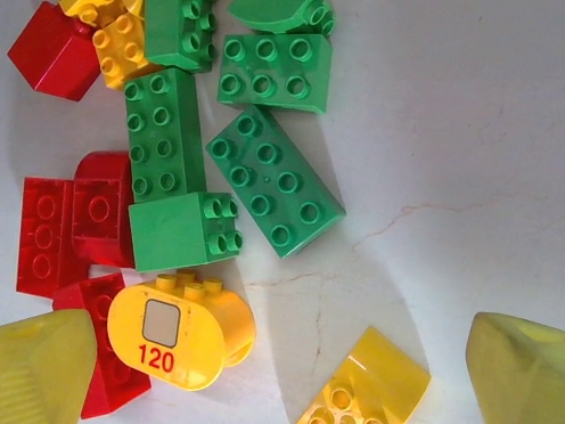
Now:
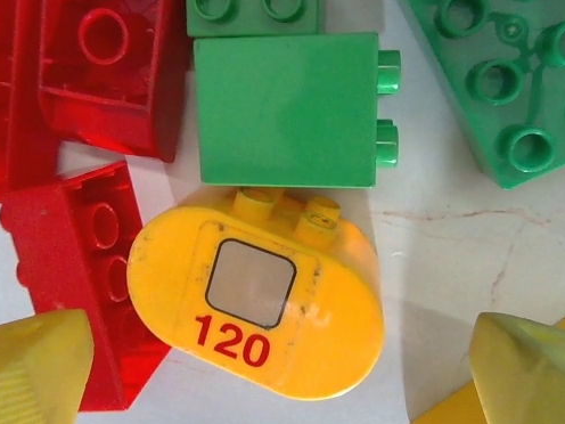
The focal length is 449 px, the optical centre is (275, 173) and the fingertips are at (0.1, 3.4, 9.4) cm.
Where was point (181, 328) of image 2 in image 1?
[133, 354]
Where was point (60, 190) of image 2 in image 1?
[78, 286]
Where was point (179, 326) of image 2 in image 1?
[131, 353]
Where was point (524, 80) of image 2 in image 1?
[273, 202]
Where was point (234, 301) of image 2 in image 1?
[155, 334]
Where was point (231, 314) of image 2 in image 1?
[155, 341]
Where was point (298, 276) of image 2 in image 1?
[181, 315]
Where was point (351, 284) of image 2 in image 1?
[205, 315]
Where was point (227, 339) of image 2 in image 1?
[154, 357]
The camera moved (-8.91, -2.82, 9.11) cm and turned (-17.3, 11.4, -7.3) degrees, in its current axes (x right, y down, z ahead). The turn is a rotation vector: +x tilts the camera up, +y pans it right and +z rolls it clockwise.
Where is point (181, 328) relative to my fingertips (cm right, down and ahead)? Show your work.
In image 1: (133, 354)
Lens distortion: small
With the camera's turn undone = (133, 354) rotated by (17.3, -11.4, 7.3) degrees = (26, 193)
Parallax in x = 26 - 181 = -155 px
Pixels from centre = 26 - 275 = -249 px
Depth = (focal length * move right - pixels from centre * move ahead) / parallax = (449 * (-8.91) - (-249) * 9.11) / (-155) = (-4000.59 - (-2268.39)) / (-155) = -1732.2 / (-155) = 11.2 cm
Right of the camera = (x - centre x) * depth / focal length = (181 - 275) * 11.2 / 449 = -2.3 cm
Down from the camera = (y - centre y) * depth / focal length = (328 - 173) * 11.2 / 449 = 3.9 cm
From the fingertips = (right, down, depth) - fingertips = (-2.3, 3.9, 11.2) - (0.1, 3.4, 9.4) = (-2.4, 0.5, 1.8) cm
Between the fingers? maybe
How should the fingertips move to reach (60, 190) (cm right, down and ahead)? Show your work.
In image 1: (78, 286)
Lens distortion: small
With the camera's turn undone = (78, 286) rotated by (17.3, -11.4, 7.3) degrees = (-40, 119)
Parallax in x = -40 - 60 = -100 px
Pixels from centre = -40 - 275 = -315 px
Depth = (focal length * move right - pixels from centre * move ahead) / parallax = (449 * (-8.91) - (-315) * 9.11) / (-100) = (-4000.59 - (-2869.65)) / (-100) = -1130.94 / (-100) = 11.3 cm
Right of the camera = (x - centre x) * depth / focal length = (60 - 275) * 11.3 / 449 = -5.4 cm
Down from the camera = (y - centre y) * depth / focal length = (190 - 173) * 11.3 / 449 = 0.4 cm
From the fingertips = (right, down, depth) - fingertips = (-5.4, 0.4, 11.3) - (0.1, 3.4, 9.4) = (-5.5, -3.0, 1.9) cm
Between the fingers? no
